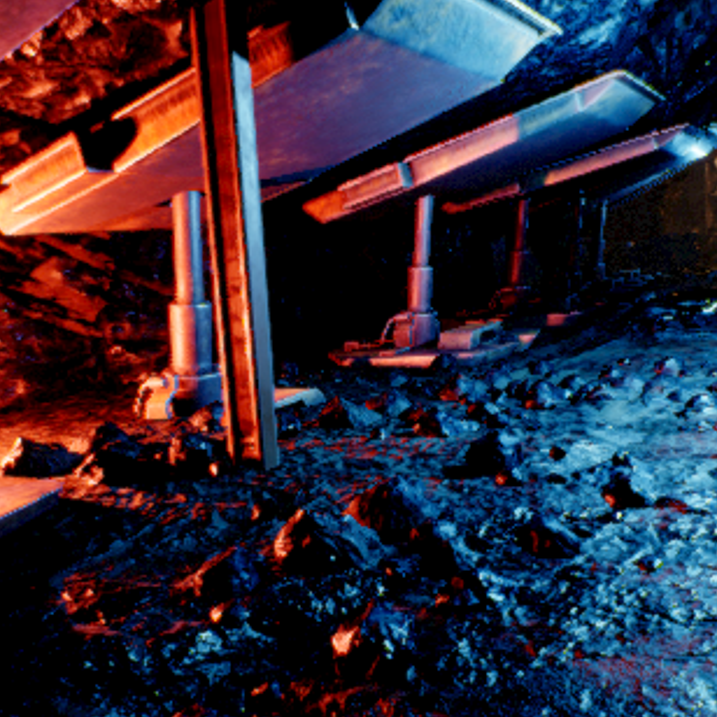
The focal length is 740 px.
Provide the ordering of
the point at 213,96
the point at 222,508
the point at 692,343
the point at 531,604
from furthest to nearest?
the point at 692,343 > the point at 213,96 > the point at 222,508 > the point at 531,604

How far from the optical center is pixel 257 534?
9.30 feet

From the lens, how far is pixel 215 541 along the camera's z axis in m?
2.76

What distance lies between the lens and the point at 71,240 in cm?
674

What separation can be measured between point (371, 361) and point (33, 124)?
11.4 feet

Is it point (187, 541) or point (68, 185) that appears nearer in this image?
point (187, 541)

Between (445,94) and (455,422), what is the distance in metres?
1.90

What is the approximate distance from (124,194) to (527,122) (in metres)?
3.36

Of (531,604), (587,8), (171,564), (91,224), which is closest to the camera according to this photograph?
(531,604)

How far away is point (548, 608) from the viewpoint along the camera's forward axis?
2082 mm

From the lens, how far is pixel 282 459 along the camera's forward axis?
3.63m

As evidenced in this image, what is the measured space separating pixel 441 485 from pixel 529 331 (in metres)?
5.02

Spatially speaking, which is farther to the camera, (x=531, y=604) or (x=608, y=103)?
(x=608, y=103)

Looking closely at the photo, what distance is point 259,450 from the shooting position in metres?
3.45

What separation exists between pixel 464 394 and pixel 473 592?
2.81 metres

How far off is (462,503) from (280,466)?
3.27 feet

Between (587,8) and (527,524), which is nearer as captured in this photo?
(527,524)

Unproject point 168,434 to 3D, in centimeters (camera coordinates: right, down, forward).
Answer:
(-110, 45, 433)

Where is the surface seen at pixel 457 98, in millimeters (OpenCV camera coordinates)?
(595, -1525, 4534)

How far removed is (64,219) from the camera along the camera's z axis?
4573 mm

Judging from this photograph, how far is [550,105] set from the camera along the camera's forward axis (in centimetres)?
601

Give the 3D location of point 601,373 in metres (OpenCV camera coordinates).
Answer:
(1.91, 0.13, 5.78)

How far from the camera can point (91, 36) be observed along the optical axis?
3.35m
